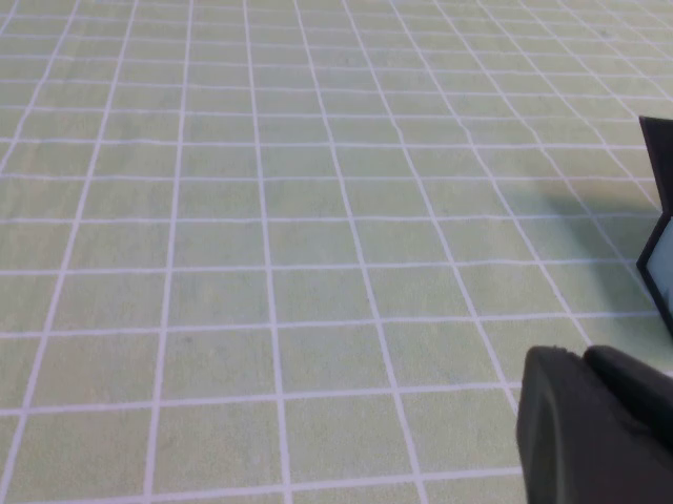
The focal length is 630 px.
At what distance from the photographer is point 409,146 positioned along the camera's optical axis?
16.93 inches

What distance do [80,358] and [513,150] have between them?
1.013ft

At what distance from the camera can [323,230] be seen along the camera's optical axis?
1.153ft

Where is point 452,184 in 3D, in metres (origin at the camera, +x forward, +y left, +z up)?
(0.399, -0.075, 0.048)

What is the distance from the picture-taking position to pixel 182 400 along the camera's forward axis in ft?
0.84

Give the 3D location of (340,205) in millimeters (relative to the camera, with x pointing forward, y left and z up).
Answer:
(371, -4, 33)

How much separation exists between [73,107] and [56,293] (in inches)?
7.01

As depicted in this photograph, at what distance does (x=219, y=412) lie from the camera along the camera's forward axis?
25.5 centimetres

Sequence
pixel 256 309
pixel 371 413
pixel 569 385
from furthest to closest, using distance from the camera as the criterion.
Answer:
pixel 256 309 → pixel 371 413 → pixel 569 385

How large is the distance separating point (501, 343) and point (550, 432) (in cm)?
21.4

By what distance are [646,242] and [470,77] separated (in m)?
0.22

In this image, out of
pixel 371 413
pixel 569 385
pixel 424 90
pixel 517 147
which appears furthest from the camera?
pixel 424 90

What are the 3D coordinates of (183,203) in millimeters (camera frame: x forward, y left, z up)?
(357, 84, 32)

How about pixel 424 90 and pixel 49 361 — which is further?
pixel 424 90

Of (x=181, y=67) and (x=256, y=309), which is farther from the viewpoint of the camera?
(x=181, y=67)

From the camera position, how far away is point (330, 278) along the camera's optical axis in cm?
32.1

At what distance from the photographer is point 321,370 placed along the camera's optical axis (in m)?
0.28

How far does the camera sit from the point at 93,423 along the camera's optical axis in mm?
246

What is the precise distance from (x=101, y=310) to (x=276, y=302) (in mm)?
79

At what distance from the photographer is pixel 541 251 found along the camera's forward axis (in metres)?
0.35

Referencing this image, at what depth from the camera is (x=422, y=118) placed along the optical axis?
1.515 ft

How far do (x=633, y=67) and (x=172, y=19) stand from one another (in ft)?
1.33

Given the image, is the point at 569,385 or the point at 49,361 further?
the point at 49,361
